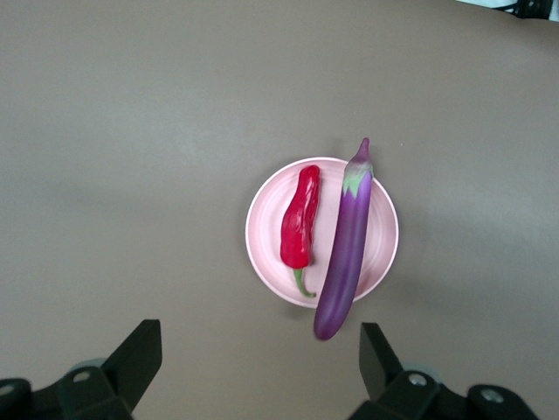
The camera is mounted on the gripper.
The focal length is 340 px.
**How far do you reckon point (326, 171) is from the red chili pepper at (299, 229), in cm?**
8.5 centimetres

**what is distance of the pale pink plate at (263, 227) to the camera
Measure in cm.**
46.0 centimetres

**How long would a straight line from point (486, 277) to the long purple eggplant at (348, 246) be, in cm?**
20.8 centimetres

**Looking at this photo, what's the depth of point (390, 318), in cm?**
47.1 centimetres

**Distance of point (486, 277) from the lens, in cm?**
45.5 centimetres

**I'd like the distance from the camera to the long purple eggplant at (348, 246). Measure in cm.**
40.7 centimetres

**Quick one: depth of the red chili pepper at (299, 229), in cm?**
42.9 centimetres

**Calculate the distance from the pale pink plate at (263, 227) to point (495, 219). Measure in cm.**
31.0 centimetres

